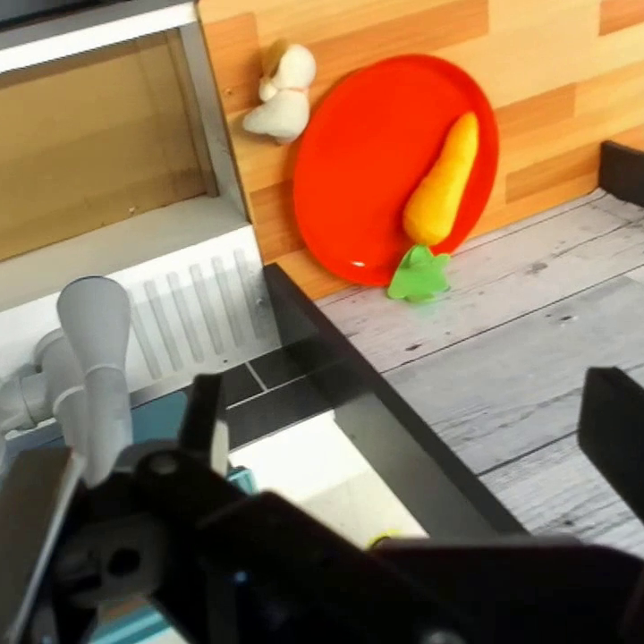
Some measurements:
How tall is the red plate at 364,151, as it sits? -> It stands 0.8 inches high.
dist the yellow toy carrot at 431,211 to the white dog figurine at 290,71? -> approx 6.3 inches
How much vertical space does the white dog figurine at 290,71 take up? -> Its top is 1.7 inches up.
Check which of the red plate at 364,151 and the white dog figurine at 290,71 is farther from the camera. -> The red plate is the farther one.
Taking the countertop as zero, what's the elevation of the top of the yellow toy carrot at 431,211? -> It reaches 1.3 inches.
